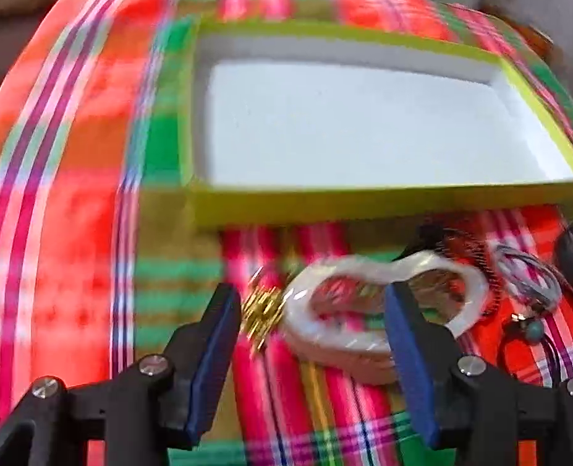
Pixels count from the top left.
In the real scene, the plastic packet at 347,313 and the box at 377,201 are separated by 6.0 centimeters, point to point.
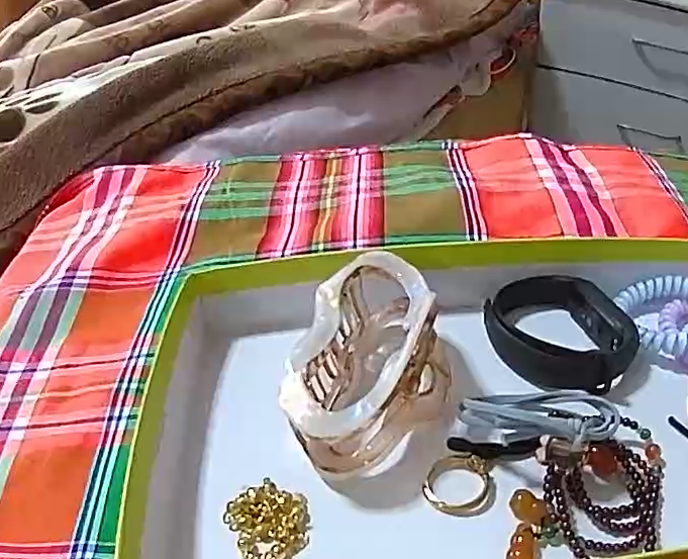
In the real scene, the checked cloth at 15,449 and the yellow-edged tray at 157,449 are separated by 8.6 centimeters, point to point.
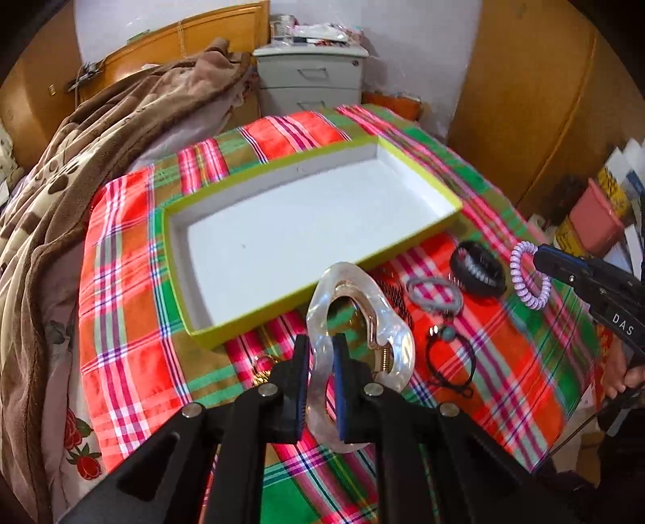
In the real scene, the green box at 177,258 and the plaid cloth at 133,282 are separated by 6.4 centimeters, point to point.
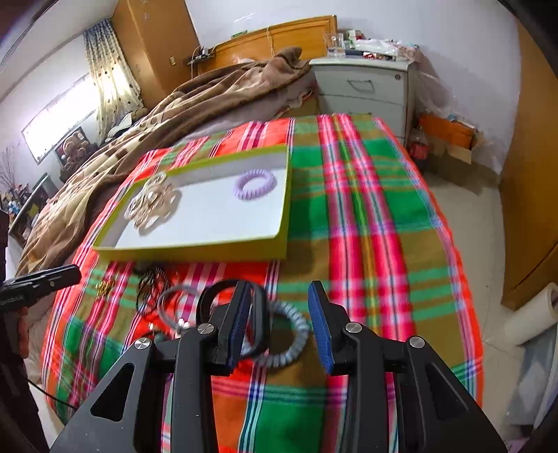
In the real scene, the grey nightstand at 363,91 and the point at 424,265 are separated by 80.0 centimeters, point to point.
